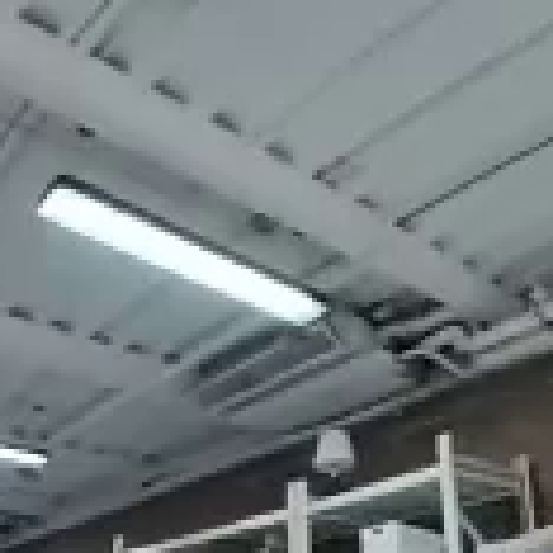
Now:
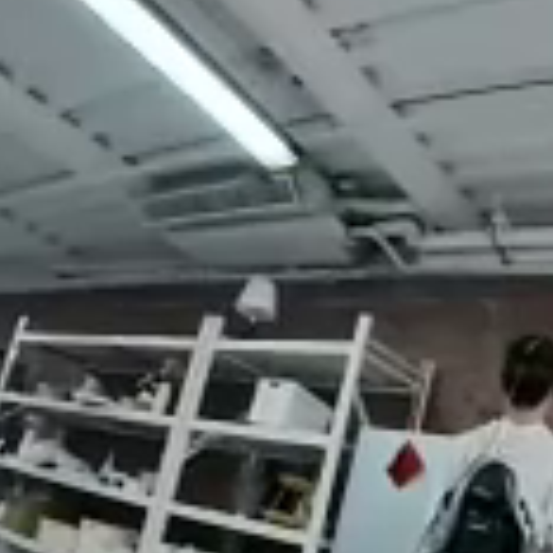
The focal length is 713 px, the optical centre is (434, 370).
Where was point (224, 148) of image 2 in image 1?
[252, 320]
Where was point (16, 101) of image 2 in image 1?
[45, 338]
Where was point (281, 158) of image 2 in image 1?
[309, 311]
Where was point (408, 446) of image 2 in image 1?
[528, 549]
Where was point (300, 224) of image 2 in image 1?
[349, 366]
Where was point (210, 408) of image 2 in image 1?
out of view
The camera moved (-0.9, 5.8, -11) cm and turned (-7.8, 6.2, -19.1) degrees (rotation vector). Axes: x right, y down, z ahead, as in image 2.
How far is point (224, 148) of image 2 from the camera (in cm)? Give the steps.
Same point in image 1: (252, 320)
Lens distortion: too large to triangulate
Depth by eye ≈ 371.8 cm
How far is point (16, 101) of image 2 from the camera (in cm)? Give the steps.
Same point in image 1: (45, 338)
Lens distortion: too large to triangulate
Depth by eye ≈ 353.3 cm
